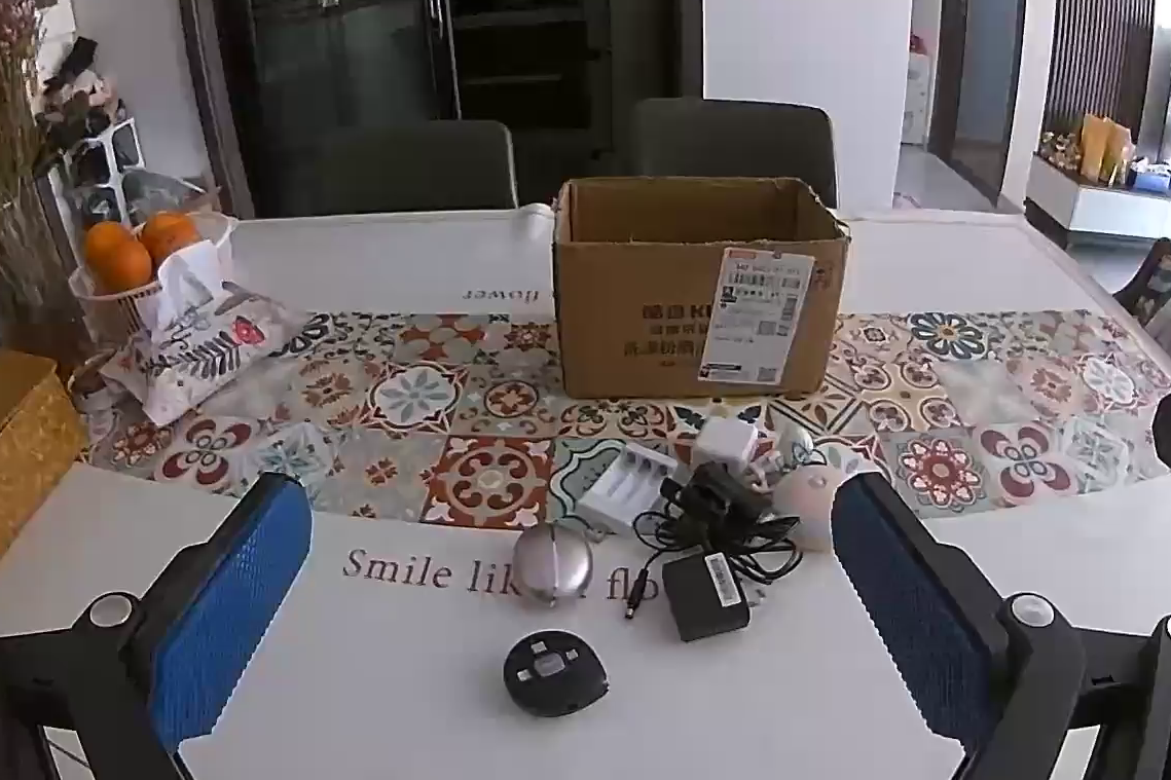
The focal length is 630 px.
- If the two objects were slid sideways until they lined up along the camera's line of sight, which would be blocked from view, the white battery charger or the black round disc?
- The white battery charger.
- If the white plug cube @ [723, 439] shifted slightly right in the frame, would the horizontal distance between the white plug cube @ [723, 439] and the floral tissue pouch shrink?
- No.
- Standing equally far from each, which of the black round disc or the open cardboard box @ [697, 290] would call for the shorter focal length to fill the shot?
- The open cardboard box.
- If I'm facing the camera, should I look to my right or left of the white plug cube @ [723, 439] to find the floral tissue pouch?
- Right.
- Would a computed width ratio of the black round disc over the open cardboard box @ [697, 290] above one be a mistake?
- Yes.
- If the photo is cropped starting at the lower edge, would the floral tissue pouch be removed before the black round disc?
- No.
